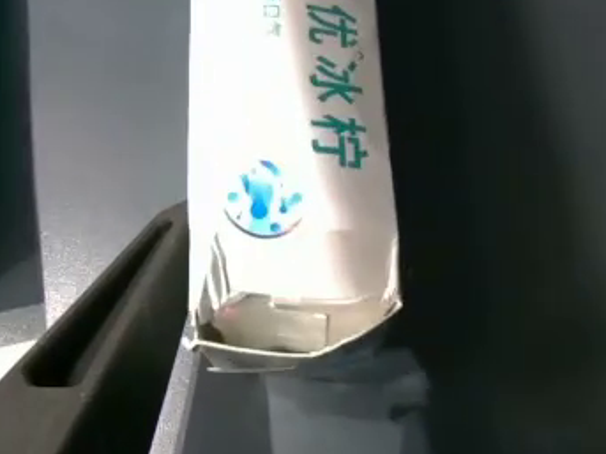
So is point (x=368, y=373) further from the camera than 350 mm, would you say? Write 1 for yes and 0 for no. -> 0
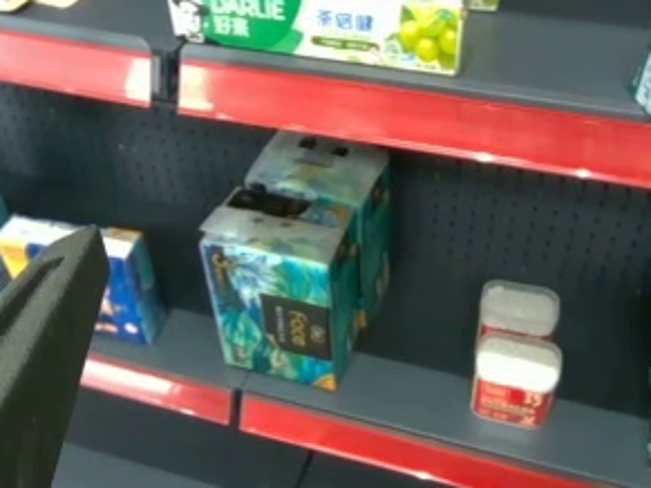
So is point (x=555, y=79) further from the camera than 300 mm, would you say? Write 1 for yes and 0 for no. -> 1
